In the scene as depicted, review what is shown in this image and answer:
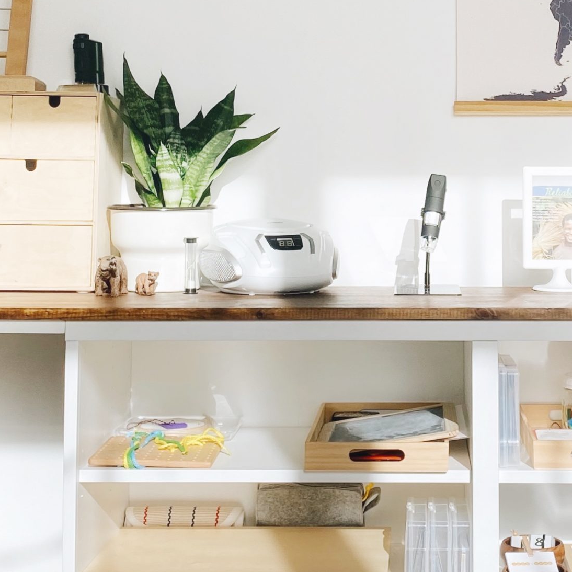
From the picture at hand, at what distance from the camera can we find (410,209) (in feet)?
7.42

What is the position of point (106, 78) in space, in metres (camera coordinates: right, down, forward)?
(-0.41, -0.48, 2.33)

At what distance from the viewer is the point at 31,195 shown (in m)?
2.12

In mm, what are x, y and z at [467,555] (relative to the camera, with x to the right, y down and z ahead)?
(349, 506, 1943)

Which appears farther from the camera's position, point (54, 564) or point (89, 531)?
point (54, 564)

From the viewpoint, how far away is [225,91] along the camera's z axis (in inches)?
90.2

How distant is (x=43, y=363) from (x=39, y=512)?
1.11 ft

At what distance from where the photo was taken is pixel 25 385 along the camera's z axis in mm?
2432

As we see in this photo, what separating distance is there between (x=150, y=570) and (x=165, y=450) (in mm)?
226

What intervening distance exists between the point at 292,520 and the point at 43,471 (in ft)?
2.09

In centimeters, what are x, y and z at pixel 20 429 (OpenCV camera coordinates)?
(-60, 32, 244)

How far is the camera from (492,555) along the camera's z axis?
188 cm

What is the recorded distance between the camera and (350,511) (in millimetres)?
2118

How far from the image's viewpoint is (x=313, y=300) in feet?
6.44

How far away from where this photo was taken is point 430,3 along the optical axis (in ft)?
7.25

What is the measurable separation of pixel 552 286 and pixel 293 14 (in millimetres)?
856

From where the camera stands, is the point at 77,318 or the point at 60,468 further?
the point at 60,468

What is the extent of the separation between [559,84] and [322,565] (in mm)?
1136

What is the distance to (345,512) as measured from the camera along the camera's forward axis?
2120mm

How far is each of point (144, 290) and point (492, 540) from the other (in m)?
0.84
